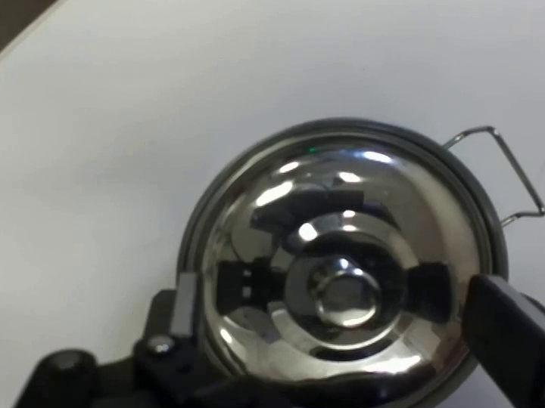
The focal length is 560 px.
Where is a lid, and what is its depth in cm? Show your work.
Location: (342, 236)
Endpoints: (194, 213), (461, 305)
Apparent size = sqrt((461 - 194)^2 + (305 - 213)^2) = 282 px
Actual size ≈ 8.7 cm
Distance from the camera = focal length * actual size / apparent size = 560 * 8.7 / 282 = 17.3 cm
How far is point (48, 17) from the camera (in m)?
0.207
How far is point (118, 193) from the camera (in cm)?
21.5
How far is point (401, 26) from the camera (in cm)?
20.0
